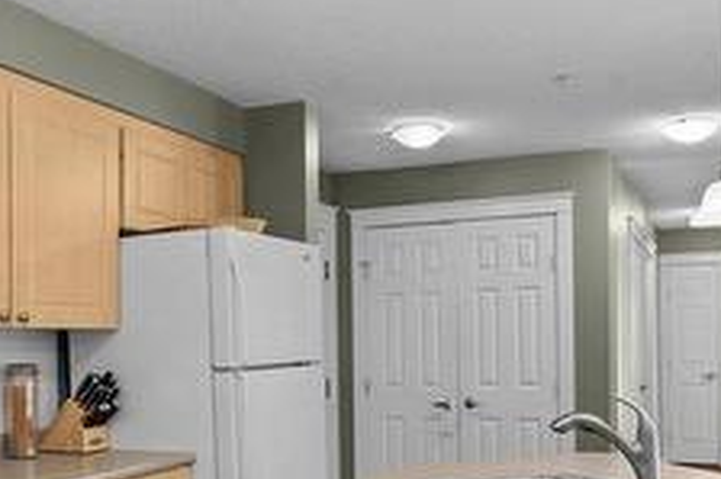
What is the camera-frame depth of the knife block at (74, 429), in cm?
311.5
